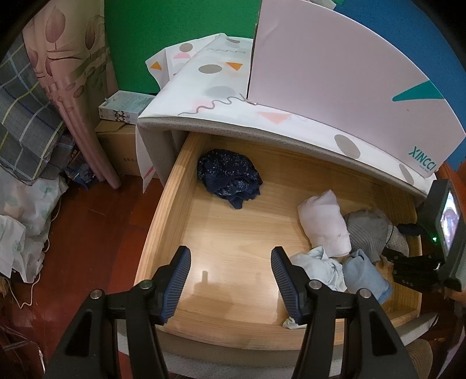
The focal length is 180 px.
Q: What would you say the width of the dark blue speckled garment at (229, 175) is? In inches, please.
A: I'd estimate 3.0 inches.
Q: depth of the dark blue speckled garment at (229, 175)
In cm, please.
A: The dark blue speckled garment at (229, 175) sits about 25.1 centimeters away.
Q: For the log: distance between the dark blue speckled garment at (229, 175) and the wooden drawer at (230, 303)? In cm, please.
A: approx 17.2 centimeters
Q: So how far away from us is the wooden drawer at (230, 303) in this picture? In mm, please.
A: I'd estimate 201 millimeters.
